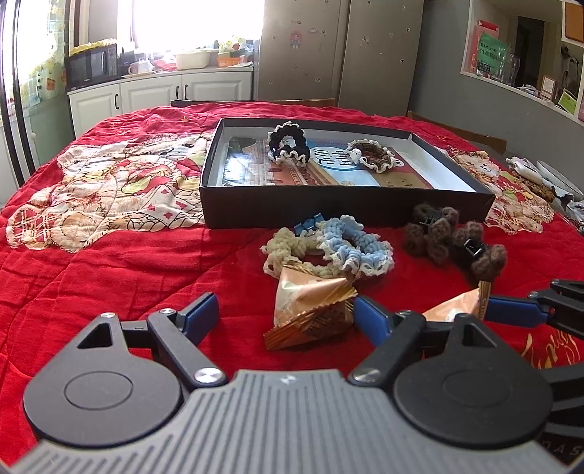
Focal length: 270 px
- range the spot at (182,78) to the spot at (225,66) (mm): 304
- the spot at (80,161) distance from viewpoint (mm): 323
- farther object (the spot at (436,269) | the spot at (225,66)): spot at (225,66)
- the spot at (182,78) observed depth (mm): 1448
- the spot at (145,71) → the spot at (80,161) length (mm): 1620
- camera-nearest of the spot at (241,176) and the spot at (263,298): spot at (263,298)
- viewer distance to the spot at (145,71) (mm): 1427
